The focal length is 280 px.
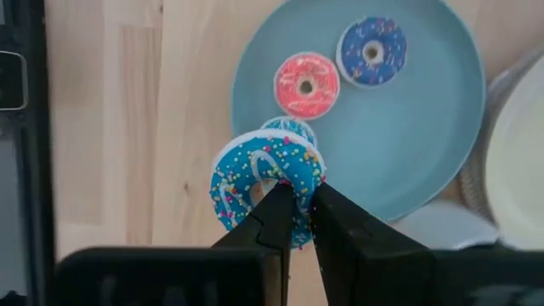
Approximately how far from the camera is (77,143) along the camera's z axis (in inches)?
9.15

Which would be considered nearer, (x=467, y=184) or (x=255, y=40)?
(x=255, y=40)

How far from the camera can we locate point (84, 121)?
0.747 ft

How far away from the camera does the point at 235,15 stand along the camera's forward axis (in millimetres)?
205

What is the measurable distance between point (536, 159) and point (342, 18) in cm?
18.9

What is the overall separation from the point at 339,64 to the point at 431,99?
79 mm

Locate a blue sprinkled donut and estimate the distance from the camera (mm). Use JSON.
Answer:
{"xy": [265, 184], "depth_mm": 97}

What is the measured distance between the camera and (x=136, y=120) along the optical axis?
0.226m

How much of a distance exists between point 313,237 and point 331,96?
0.122m

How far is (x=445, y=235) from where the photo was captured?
181 millimetres

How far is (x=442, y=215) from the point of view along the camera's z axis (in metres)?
0.203

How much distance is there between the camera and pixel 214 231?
0.246 m

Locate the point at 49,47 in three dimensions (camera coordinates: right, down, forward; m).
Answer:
(-0.174, -0.083, 0.215)

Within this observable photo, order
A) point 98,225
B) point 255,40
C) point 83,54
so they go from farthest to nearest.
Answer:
point 98,225
point 83,54
point 255,40

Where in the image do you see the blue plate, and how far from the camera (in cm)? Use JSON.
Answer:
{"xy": [425, 127], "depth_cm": 21.5}

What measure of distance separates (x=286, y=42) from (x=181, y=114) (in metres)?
0.100

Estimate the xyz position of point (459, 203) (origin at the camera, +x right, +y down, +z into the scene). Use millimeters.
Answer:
(157, 42, 227)

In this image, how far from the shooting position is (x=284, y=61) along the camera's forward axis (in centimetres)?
20.6

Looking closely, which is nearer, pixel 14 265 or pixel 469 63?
pixel 469 63
